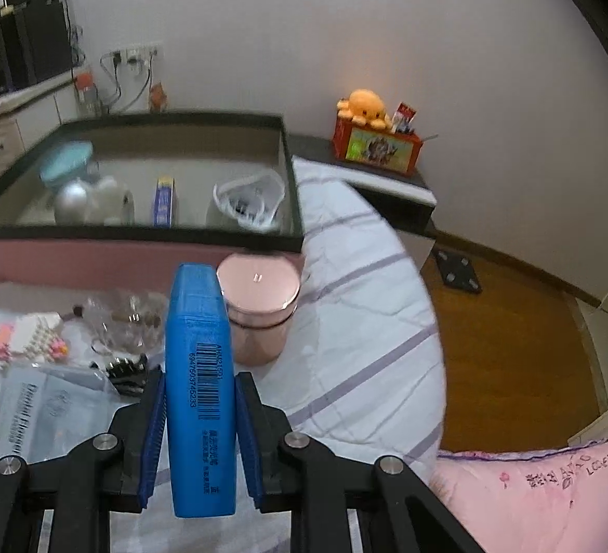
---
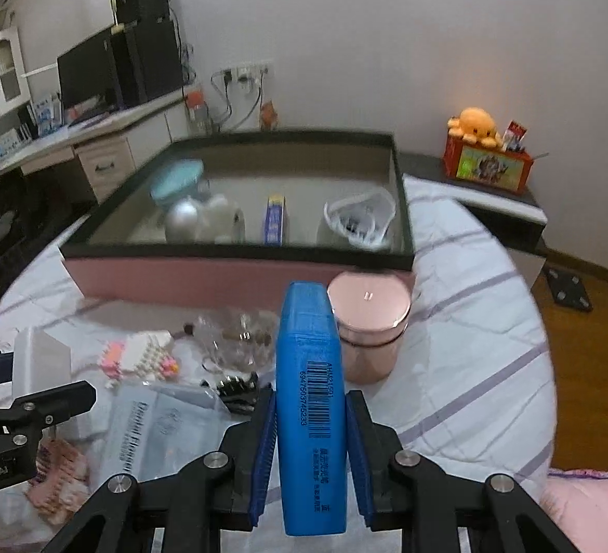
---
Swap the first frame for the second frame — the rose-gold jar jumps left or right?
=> right
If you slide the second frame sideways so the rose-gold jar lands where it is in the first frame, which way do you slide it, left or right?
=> left
